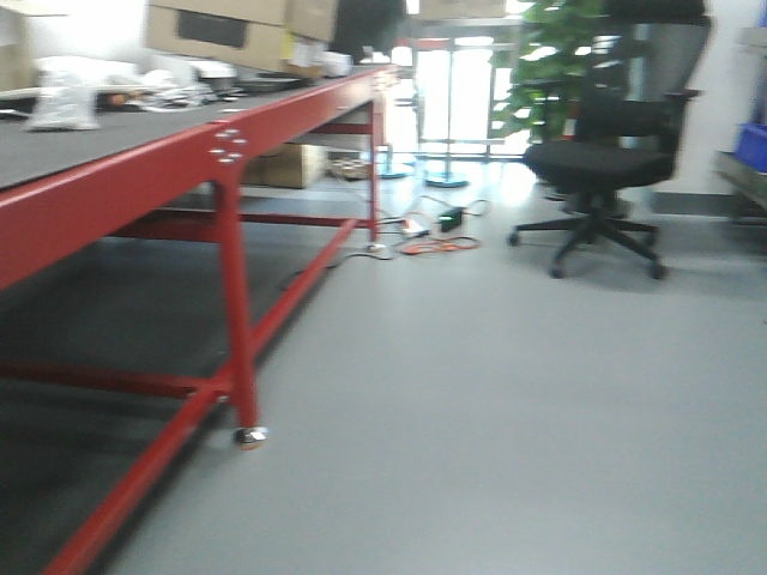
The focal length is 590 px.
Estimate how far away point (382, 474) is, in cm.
139.7
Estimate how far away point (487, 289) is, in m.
2.315
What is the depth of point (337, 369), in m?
1.824
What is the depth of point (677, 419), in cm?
154.9
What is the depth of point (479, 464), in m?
1.439
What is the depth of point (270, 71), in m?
1.674
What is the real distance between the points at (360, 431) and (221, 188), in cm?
72.5
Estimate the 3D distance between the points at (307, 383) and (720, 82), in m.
2.465
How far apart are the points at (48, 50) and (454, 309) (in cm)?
163.1
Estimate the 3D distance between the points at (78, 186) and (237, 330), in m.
0.582
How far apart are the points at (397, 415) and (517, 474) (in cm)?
38.2
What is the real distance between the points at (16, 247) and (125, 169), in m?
0.250
